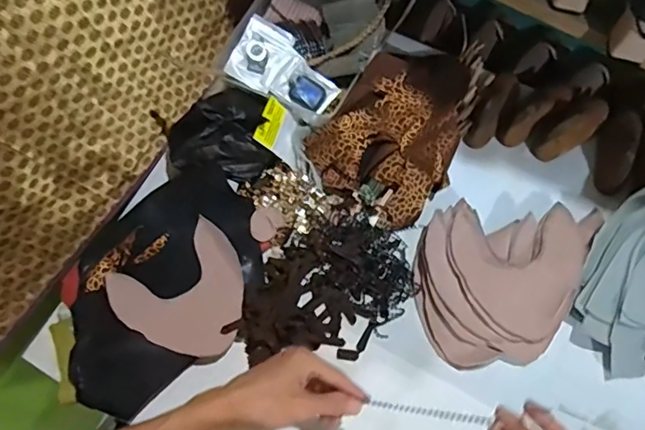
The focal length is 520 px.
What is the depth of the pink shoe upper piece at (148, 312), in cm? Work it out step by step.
Opposite edges: (118, 319), (234, 249)
True size: about 17.4 cm
Size in pixels = sqrt((234 - 118)^2 + (319 - 249)^2) = 135 px
Distance from the camera = focal length * true size / size in pixels = 520 * 17.4 / 135 = 67.0 cm
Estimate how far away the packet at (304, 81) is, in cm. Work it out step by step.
Opposite edges: (274, 64), (328, 107)
True size: about 10.0 cm
Size in pixels = sqrt((328 - 274)^2 + (107 - 64)^2) = 69 px
Distance from the camera = focal length * true size / size in pixels = 520 * 10.0 / 69 = 75.4 cm
